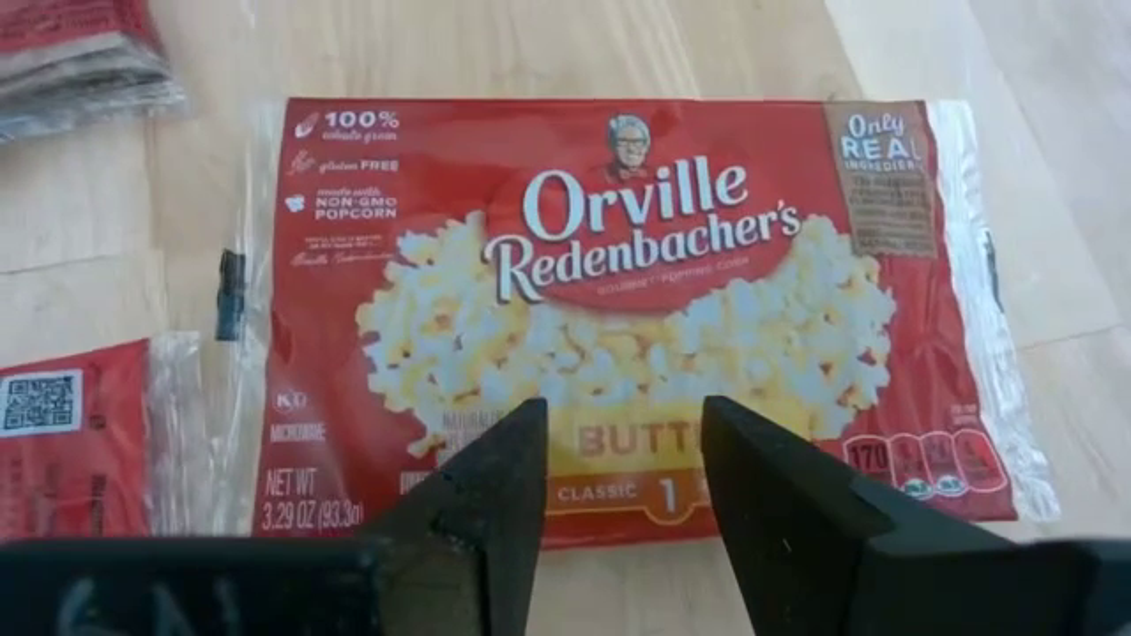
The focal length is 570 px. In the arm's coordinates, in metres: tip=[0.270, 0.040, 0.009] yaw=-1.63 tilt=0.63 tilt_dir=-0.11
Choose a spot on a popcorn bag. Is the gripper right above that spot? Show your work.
Popcorn bag: at (637, 301)
Where the gripper would land: (619, 420)
Error right in the image ≈ 0.005 m
Error up in the image ≈ 0.025 m
Image right, in the arm's axes = (cos(yaw), sin(yaw)) = (cos(-1.63), sin(-1.63)) = (-0.059, -0.998)
Image up, in the arm's axes = (-sin(yaw), cos(yaw)) = (0.998, -0.059)
Move = error right · image right + error up · image up = 0.005 · (-0.059, -0.998) + 0.025 · (0.998, -0.059) = (0.025, -0.006) m
Goal = tip + move = (0.270, 0.040) + (0.025, -0.006) = (0.295, 0.034) m
Distance to move = √(0.025² + (-0.006)²) = 0.026 m
Lined up (within 0.02 m)? 0.026 ≥ 0.02, so no
